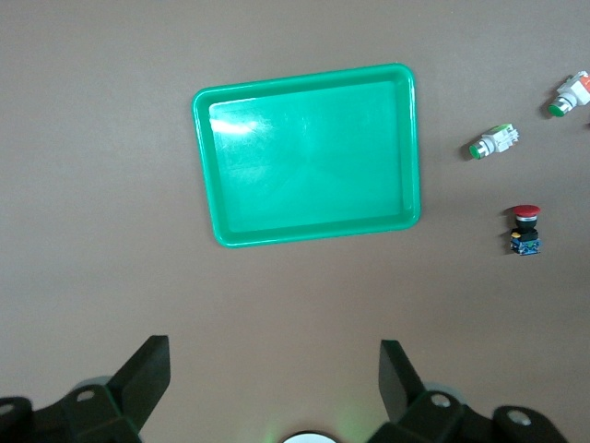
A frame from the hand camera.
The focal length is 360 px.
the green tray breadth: 33.9 cm
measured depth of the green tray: 53.1 cm
